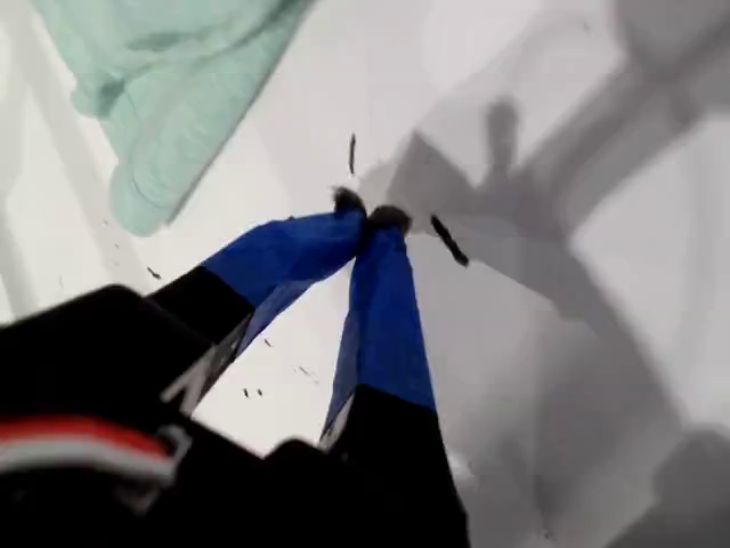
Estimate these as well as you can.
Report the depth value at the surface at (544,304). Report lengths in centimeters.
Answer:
14.0 cm
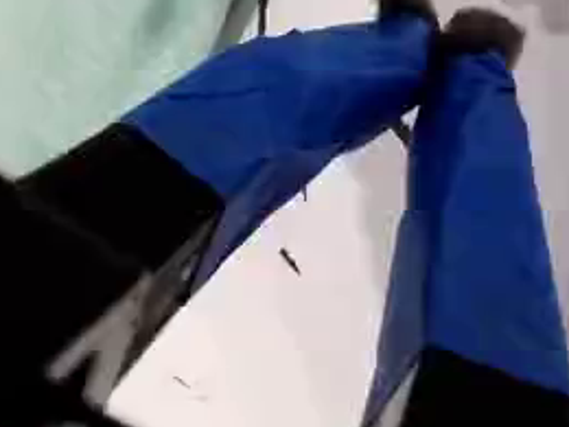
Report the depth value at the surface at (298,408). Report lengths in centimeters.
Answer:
22.7 cm
